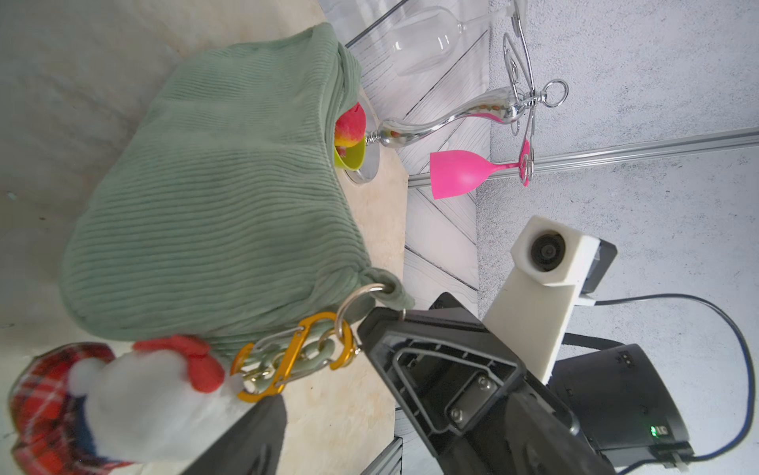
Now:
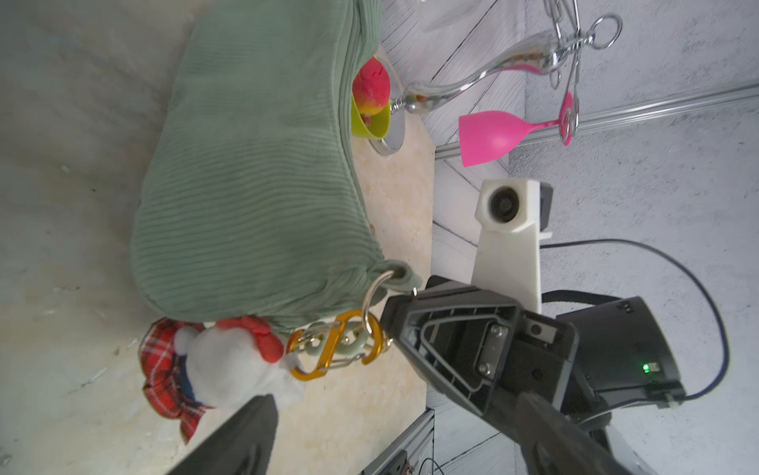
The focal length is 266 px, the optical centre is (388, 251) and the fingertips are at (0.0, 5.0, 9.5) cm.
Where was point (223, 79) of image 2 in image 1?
[206, 105]
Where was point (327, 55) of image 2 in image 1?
[314, 93]
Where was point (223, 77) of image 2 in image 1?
[206, 104]
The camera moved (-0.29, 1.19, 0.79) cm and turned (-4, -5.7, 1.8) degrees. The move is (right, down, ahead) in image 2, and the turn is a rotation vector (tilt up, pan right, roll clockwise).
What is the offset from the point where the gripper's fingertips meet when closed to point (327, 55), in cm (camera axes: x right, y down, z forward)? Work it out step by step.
Same point in image 1: (314, 93)
Lens distortion: small, but non-square pixels can throw off triangulation
Estimated depth ≈ 16.9 cm
Right of the camera ≈ -3.9 cm
Down from the camera ≈ -11.7 cm
From the fingertips = (right, down, depth) - fingertips = (-3.9, -11.7, 16.9) - (0.0, 5.0, 9.5) = (-3.9, -16.7, 7.4) cm
Would closing now pinch that exact spot? no
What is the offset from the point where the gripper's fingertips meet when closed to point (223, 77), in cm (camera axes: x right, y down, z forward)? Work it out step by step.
Same point in image 1: (206, 104)
Lens distortion: small, but non-square pixels can throw off triangulation
Estimated depth ≈ 18.2 cm
Right of the camera ≈ -11.3 cm
Down from the camera ≈ -11.2 cm
From the fingertips = (right, down, depth) - fingertips = (-11.3, -11.2, 18.2) - (0.0, 5.0, 9.5) = (-11.3, -16.2, 8.7) cm
Would closing now pinch that exact spot? no
